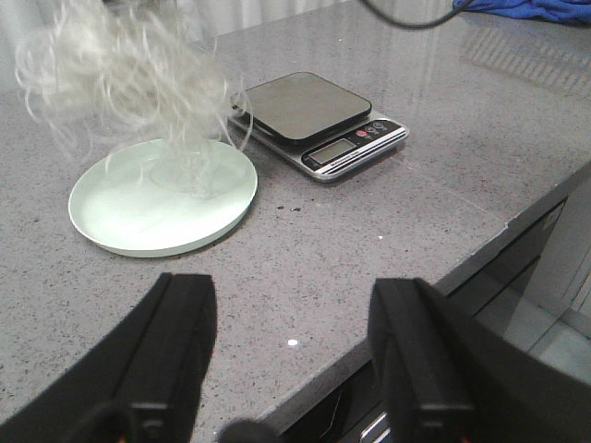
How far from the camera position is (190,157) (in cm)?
45.5

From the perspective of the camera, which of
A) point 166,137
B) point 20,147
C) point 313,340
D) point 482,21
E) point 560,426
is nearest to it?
point 560,426

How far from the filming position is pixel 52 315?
363 mm

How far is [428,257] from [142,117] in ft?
0.90

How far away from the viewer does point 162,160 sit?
0.52 metres

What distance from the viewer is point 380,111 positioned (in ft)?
2.03

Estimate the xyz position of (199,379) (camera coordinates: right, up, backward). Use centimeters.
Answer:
(-2.0, -3.7, -9.5)

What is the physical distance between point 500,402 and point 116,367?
6.2cm

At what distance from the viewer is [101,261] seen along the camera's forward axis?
407 mm

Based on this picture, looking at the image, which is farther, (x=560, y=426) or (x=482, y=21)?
(x=482, y=21)

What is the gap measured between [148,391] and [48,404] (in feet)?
0.05

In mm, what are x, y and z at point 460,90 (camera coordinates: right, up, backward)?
(239, 161, -664)

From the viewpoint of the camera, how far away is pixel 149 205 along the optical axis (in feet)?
1.51

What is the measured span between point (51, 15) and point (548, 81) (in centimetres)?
75.9

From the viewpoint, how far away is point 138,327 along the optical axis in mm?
88

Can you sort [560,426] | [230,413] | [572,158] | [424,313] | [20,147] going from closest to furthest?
[560,426]
[424,313]
[230,413]
[572,158]
[20,147]

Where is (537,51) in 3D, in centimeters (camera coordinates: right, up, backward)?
(41.2, 25.6, -77.9)

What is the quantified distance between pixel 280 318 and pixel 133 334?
280 mm

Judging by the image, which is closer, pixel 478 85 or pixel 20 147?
pixel 20 147

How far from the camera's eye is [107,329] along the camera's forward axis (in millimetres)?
351

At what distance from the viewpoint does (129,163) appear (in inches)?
20.12

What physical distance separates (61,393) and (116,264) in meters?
0.36

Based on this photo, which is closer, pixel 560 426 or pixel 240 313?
pixel 560 426
